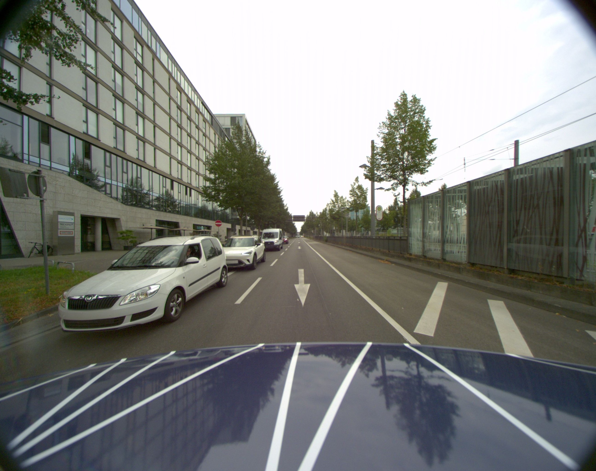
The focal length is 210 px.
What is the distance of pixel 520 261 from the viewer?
5.11 meters

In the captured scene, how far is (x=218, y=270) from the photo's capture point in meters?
6.06

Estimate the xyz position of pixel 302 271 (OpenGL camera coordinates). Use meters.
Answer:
(0.15, -1.53, -9.44)

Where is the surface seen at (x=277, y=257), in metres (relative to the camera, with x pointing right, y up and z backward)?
(-1.67, -1.49, -16.04)

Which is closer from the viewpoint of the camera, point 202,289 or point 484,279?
point 202,289

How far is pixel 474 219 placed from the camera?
6.41 metres

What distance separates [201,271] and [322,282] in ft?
13.1

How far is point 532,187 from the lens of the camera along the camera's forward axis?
491 centimetres

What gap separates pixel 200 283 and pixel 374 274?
6.43m

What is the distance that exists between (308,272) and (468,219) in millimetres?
6028

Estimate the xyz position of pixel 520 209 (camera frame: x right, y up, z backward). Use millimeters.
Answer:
(5381, 690, -5094)

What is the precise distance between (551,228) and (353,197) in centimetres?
1694

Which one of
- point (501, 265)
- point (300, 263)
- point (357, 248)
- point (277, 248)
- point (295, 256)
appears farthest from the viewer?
point (277, 248)

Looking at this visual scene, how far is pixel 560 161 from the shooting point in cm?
427

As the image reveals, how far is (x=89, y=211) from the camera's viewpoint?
18.9 meters

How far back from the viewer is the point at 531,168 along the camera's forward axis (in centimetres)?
478

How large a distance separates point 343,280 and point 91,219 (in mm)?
27733

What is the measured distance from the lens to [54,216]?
1578 centimetres

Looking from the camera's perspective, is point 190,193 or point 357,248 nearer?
point 357,248

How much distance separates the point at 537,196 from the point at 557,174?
598 mm

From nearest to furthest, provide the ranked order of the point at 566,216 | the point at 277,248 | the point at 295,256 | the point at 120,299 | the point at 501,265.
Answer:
the point at 120,299 → the point at 566,216 → the point at 501,265 → the point at 295,256 → the point at 277,248

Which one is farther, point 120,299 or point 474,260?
point 474,260

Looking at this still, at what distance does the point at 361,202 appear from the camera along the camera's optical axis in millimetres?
19778
